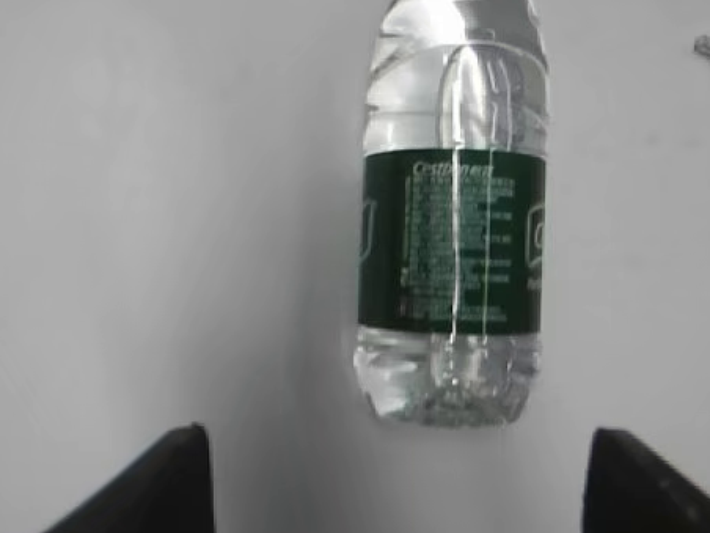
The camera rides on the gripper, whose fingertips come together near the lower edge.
<question>How much does the wrist need to advance for the fingertips to be even with the bottle, in m? Tell me briefly.</question>
<answer>Around 0.121 m forward.</answer>
<question>To center the bottle on the gripper's axis, what sideways and vertical motion is required, in m? Answer in a sentence.</question>
<answer>Shift it 0.018 m right and 0.033 m up.</answer>
